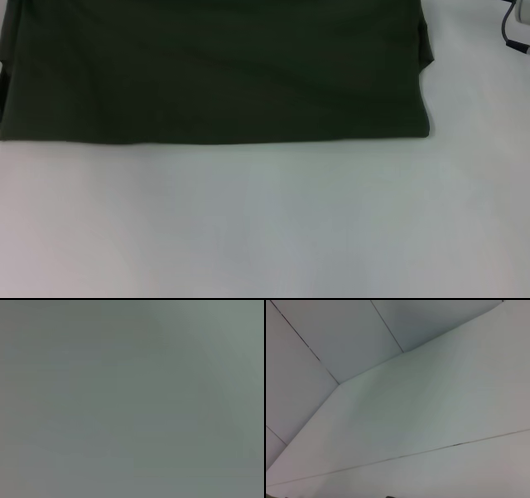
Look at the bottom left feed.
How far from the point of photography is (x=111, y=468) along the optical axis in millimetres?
453

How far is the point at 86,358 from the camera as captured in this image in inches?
23.59

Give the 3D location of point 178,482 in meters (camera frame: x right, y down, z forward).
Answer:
(0.035, 0.063, 0.460)

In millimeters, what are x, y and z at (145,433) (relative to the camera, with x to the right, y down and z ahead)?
(11, 28, 509)

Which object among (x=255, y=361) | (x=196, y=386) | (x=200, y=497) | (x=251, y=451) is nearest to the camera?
(x=200, y=497)

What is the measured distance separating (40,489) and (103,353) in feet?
0.780

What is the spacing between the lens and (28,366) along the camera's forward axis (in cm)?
55.4

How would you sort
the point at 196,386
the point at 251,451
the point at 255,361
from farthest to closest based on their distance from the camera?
1. the point at 255,361
2. the point at 196,386
3. the point at 251,451

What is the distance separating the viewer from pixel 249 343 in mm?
753

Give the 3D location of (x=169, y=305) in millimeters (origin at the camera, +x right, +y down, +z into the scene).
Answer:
(49, -123, 798)

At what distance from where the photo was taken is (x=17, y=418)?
18.80 inches

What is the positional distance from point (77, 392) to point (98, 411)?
3.4 centimetres

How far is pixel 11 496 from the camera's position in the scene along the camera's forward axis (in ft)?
1.308

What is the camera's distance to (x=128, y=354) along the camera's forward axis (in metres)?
0.634

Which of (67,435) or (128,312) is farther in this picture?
(128,312)

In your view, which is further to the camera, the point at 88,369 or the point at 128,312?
the point at 128,312

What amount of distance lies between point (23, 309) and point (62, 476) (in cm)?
28.5

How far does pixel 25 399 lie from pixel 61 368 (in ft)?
0.243

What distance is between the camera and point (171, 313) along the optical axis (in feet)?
2.541

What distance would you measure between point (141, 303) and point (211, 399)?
8.85 inches

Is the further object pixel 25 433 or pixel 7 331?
pixel 7 331

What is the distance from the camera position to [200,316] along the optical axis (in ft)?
2.597

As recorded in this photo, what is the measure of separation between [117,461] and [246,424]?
0.526ft
